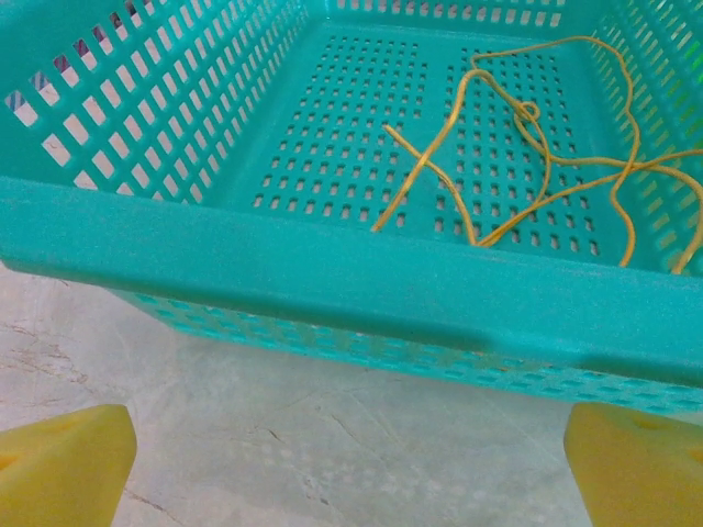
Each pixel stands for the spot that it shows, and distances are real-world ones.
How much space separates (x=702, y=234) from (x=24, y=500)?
0.214 metres

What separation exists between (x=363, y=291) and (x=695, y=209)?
0.181 metres

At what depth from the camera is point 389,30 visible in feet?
1.074

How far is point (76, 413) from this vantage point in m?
0.085

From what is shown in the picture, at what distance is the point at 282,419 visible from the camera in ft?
0.502

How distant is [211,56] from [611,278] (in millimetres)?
202

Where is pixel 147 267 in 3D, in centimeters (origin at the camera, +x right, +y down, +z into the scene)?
(-2.9, 0.0, 6.3)

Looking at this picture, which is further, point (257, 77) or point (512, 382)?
point (257, 77)

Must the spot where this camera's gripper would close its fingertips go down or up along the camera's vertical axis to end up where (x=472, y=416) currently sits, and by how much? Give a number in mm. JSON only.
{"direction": "down", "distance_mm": 19}

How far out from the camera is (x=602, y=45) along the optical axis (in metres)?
0.270

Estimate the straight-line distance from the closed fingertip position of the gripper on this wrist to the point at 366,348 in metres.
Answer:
0.039

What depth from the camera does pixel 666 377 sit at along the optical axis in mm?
56

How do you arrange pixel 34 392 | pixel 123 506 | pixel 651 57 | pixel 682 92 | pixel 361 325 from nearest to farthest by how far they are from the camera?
pixel 361 325, pixel 123 506, pixel 34 392, pixel 682 92, pixel 651 57

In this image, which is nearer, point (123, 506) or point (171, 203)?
point (171, 203)

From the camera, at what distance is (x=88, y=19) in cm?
13.1

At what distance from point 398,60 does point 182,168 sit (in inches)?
7.24

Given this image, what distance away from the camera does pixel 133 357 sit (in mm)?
167

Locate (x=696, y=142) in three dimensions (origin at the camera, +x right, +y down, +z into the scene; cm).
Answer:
(15.1, -5.3, 18.4)

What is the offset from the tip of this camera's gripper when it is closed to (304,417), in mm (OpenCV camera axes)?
(-15, 19, 61)

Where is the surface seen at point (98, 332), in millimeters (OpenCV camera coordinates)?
(-101, 27, 174)

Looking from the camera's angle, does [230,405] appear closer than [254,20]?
Yes

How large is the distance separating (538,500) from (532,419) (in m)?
0.026

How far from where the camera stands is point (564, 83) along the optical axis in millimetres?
285

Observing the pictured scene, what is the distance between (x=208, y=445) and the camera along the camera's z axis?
14.7 centimetres

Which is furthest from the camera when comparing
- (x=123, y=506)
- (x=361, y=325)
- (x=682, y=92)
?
(x=682, y=92)

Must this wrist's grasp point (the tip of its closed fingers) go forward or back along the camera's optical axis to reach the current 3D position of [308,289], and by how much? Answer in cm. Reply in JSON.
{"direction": "back", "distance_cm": 3.2}

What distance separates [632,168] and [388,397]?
0.147 meters
